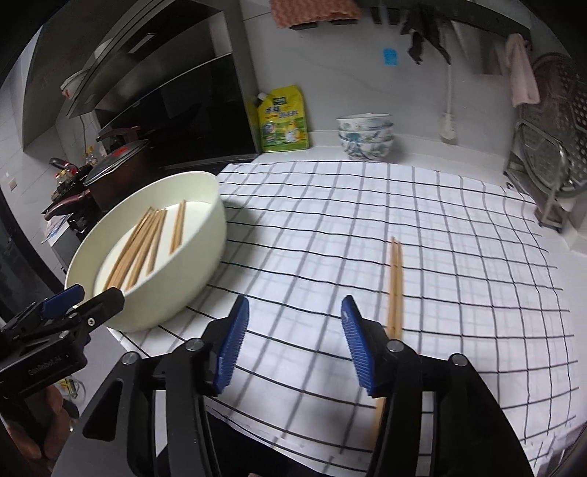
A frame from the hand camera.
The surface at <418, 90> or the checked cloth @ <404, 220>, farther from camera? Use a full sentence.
Of the surface at <418, 90> and the checked cloth @ <404, 220>, the camera is farther from the surface at <418, 90>.
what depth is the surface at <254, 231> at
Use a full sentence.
From the viewpoint of this photo, the surface at <254, 231> is 32.1 centimetres away.
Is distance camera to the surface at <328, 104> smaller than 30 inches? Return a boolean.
True
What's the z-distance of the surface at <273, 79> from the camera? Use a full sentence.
Looking through the camera, the surface at <273, 79> is about 45.4 centimetres away.
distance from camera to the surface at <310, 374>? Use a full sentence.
The camera is separated from the surface at <310, 374> by 17.1 centimetres.
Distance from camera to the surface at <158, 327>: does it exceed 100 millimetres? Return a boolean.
True
